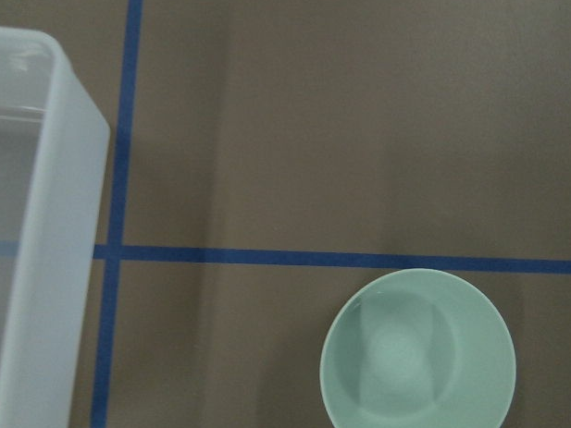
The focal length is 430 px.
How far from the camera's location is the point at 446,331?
29.5 cm

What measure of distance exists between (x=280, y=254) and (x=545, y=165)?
0.674 ft

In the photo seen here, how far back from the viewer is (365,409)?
285 millimetres

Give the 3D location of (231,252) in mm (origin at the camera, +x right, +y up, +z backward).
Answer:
(-36, -26, -290)

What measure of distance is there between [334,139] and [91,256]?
181 millimetres

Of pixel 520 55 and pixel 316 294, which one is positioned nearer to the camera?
pixel 316 294

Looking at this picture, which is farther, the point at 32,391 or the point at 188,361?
the point at 188,361

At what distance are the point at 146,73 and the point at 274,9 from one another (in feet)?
0.330

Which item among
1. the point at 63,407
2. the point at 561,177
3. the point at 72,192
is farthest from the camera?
the point at 561,177

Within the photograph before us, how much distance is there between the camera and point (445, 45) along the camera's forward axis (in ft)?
1.038

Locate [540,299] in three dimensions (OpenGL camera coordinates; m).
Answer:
(0.183, -0.062, -0.306)

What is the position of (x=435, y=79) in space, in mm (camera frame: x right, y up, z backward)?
(109, 98, -313)

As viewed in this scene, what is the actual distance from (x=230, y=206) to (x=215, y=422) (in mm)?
142

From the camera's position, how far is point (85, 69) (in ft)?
0.959

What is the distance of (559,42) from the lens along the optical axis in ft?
1.065

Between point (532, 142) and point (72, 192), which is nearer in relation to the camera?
point (72, 192)

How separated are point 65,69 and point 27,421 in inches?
6.53

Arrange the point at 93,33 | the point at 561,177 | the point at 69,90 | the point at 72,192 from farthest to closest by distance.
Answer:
the point at 561,177
the point at 93,33
the point at 72,192
the point at 69,90

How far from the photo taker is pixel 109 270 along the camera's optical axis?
282 millimetres

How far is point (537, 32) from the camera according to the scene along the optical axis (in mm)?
324

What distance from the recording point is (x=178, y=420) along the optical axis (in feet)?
0.910

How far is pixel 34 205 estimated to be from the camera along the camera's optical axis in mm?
191

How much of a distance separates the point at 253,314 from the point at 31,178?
0.171 m
